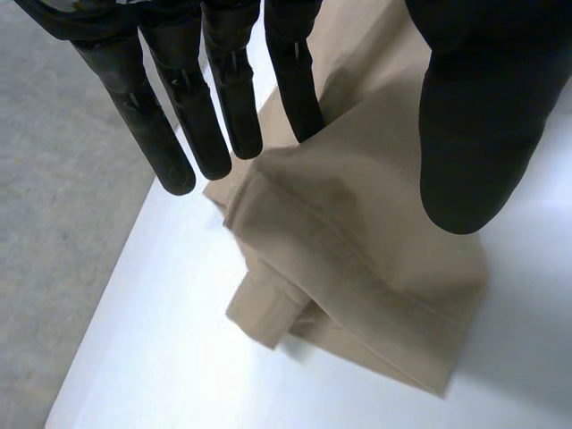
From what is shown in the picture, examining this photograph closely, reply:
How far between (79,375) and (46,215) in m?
0.28

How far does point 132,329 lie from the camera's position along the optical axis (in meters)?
0.49

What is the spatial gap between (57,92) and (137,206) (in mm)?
238

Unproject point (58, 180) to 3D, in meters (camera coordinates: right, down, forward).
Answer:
(-0.401, -0.066, 0.611)

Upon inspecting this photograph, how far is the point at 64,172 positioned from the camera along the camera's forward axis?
0.62 metres

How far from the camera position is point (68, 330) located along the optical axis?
634 millimetres

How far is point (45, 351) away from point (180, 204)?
14.66 inches

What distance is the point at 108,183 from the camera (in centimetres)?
66.0

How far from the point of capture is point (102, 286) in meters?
0.66

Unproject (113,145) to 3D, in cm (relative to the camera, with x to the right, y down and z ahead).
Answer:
(-32.9, -13.7, 66.1)

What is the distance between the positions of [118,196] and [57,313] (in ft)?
0.77

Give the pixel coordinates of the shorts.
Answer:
(357, 258)

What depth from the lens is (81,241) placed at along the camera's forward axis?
0.64 m

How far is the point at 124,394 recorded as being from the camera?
0.43 m

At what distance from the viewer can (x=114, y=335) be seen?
53.1 cm
